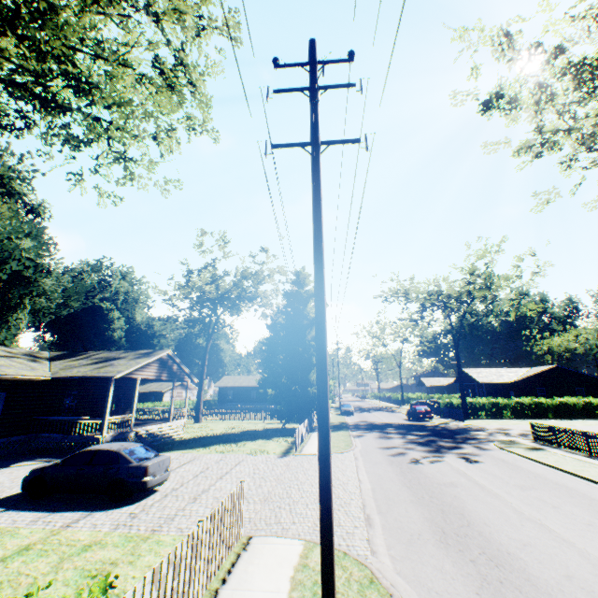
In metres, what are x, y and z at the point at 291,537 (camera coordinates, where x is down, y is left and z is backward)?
(5.82, 0.19, -7.29)

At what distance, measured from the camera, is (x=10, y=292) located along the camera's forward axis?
27.3 meters

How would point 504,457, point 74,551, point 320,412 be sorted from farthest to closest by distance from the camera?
point 504,457
point 74,551
point 320,412

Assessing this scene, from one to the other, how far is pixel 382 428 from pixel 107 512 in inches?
959

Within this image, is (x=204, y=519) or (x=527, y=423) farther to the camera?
(x=527, y=423)

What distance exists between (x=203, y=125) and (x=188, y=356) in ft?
204

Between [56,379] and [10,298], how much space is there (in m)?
12.2

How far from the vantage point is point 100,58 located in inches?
375

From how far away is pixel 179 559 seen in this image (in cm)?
464

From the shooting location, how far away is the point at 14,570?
20.4ft

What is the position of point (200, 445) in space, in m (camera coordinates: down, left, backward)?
(9.97, 6.72, -20.39)

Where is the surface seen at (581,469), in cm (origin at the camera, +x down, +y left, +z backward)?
(752, -1246, -1318)

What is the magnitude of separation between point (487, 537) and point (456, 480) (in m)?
5.13

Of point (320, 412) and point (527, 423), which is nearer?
point (320, 412)

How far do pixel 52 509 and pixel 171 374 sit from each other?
52.4ft

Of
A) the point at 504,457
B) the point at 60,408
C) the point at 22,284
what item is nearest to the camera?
the point at 504,457

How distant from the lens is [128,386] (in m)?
27.1

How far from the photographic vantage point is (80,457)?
10.7m

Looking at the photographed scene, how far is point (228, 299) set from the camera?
41.6 meters

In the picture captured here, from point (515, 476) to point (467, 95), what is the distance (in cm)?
1741

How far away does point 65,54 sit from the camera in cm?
871

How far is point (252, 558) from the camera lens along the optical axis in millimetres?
6418

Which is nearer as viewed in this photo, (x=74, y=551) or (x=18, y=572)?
(x=18, y=572)
